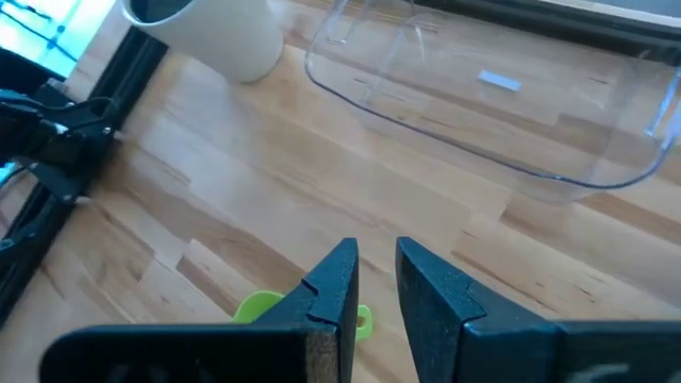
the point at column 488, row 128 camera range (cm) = 33
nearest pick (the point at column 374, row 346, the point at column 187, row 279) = point at column 374, row 346
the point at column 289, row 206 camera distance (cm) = 39
